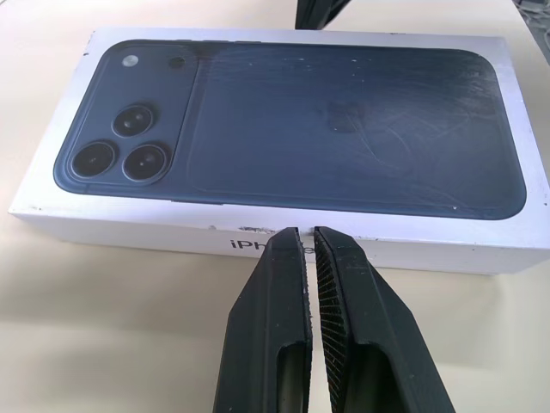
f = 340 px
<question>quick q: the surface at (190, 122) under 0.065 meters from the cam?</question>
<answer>no</answer>
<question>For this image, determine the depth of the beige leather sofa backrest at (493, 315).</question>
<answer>not in view</answer>
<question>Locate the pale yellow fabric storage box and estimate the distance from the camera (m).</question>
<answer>not in frame</answer>
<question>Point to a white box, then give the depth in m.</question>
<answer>(412, 255), 0.115 meters</answer>
